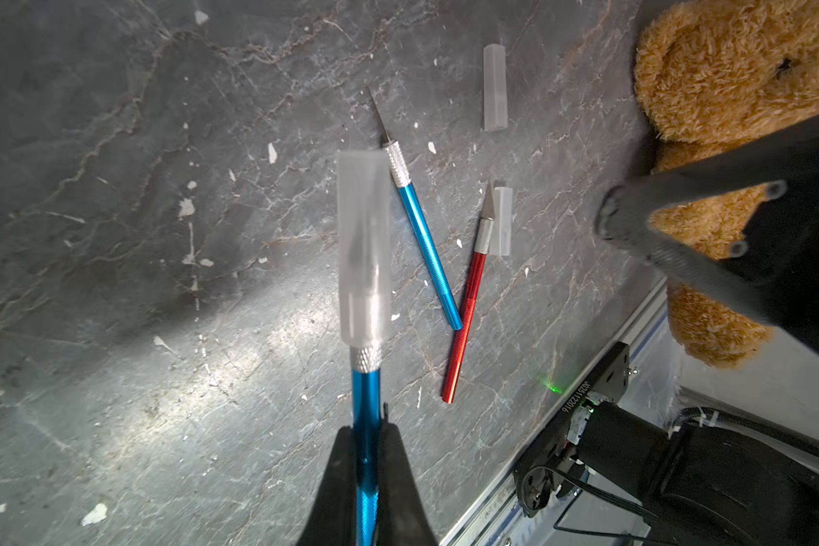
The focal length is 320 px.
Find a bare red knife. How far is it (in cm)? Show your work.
Position in the image: (486, 225)
Edges: (448, 403), (492, 195)
Size in pixels = sqrt((492 - 448)^2 + (403 - 195)^2) = 213 px
Real size: about 12.6 cm
Distance from the camera = focal length * real size / size in pixels = 320 * 12.6 / 213 = 18.9 cm
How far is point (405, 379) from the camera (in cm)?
18.9
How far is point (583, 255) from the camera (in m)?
0.275
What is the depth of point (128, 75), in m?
0.099
